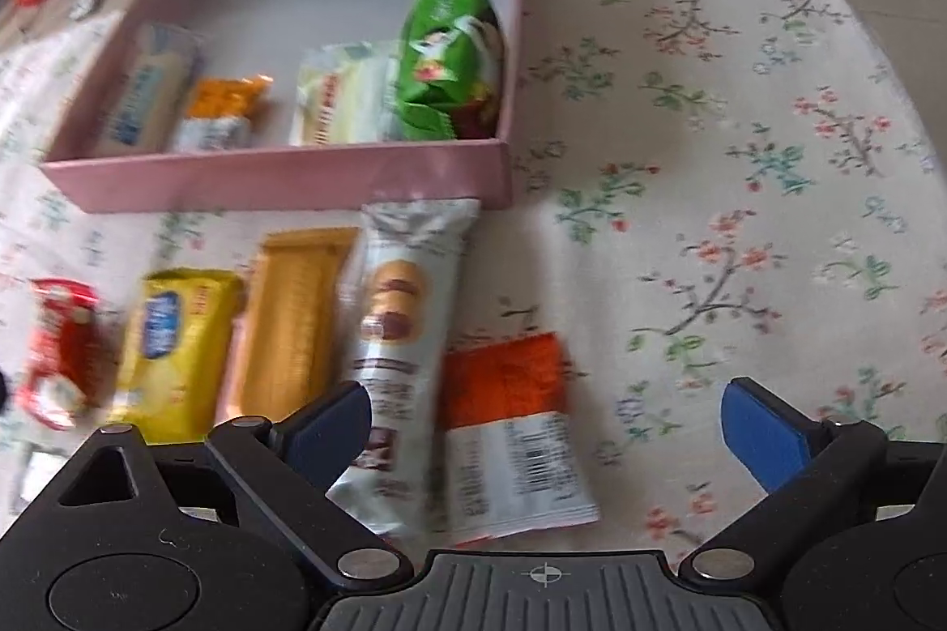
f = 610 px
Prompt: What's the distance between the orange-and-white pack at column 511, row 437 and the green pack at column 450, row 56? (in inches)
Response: 5.7 in

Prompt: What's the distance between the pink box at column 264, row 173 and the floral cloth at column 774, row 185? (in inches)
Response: 8.6 in

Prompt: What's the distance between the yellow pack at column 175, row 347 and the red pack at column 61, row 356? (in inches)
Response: 2.5 in

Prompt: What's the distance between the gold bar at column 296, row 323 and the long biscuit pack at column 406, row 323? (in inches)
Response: 1.5 in

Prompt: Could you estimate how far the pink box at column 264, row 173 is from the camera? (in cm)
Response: 23.0 cm

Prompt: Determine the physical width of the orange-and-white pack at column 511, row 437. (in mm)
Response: 42 mm

